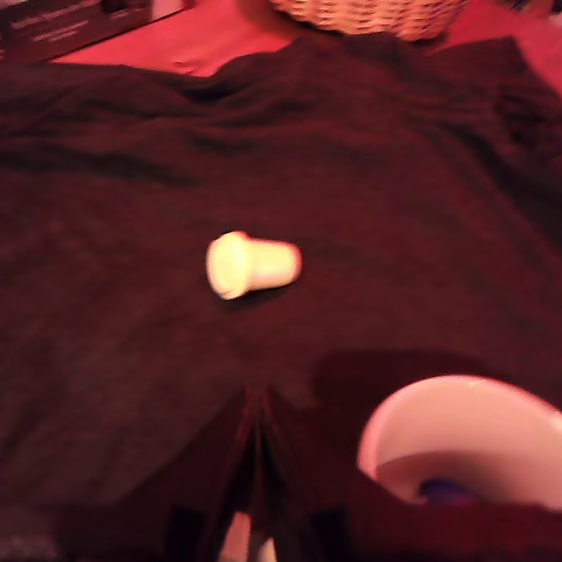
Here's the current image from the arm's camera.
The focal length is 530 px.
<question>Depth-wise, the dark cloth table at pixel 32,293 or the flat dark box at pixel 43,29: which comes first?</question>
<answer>dark cloth table</answer>
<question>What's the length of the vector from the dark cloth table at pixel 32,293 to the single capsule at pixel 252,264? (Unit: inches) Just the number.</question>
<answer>4.8</answer>
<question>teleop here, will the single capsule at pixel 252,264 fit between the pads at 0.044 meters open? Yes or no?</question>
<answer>yes</answer>
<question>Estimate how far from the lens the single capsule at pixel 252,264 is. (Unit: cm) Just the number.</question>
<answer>28.5</answer>
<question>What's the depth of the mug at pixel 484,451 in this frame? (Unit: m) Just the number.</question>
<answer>0.202</answer>
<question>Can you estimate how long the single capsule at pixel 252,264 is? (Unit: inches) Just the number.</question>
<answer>2.2</answer>
